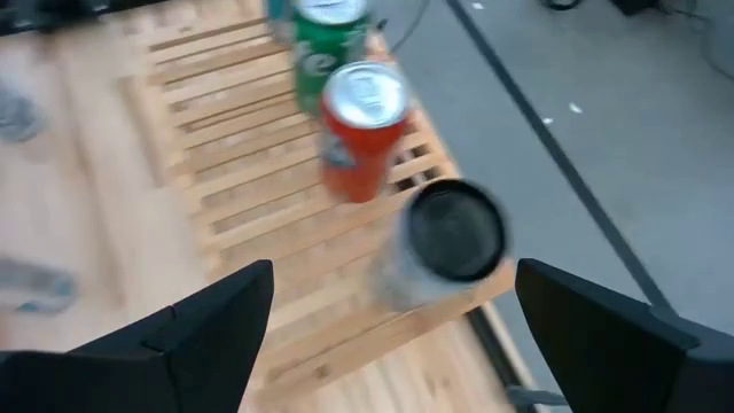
Question: At which pixel can you see a silver can, and how far away, in cm?
Answer: (442, 248), 18 centimeters

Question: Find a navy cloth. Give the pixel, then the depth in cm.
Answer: Can't see any navy cloth.

